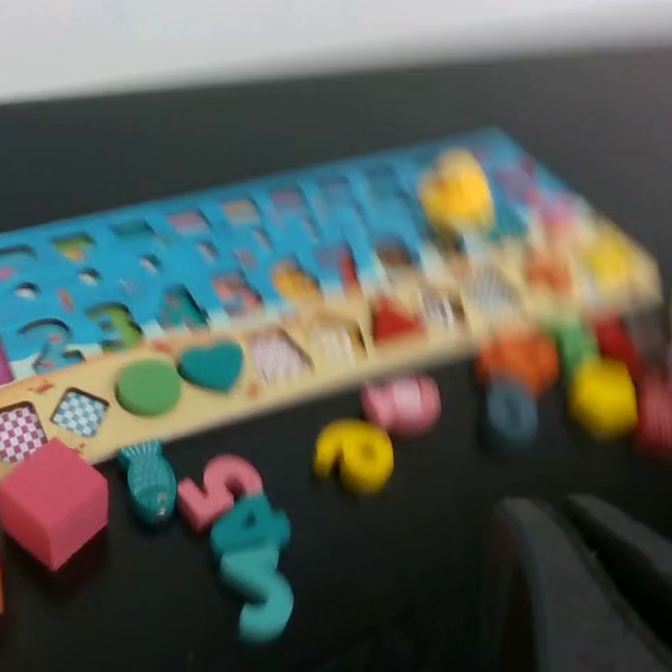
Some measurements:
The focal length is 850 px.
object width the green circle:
3.3 cm
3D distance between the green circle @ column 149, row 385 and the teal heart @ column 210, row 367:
3.6 cm
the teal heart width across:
3.4 cm
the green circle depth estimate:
44.9 cm
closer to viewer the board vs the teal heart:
the teal heart
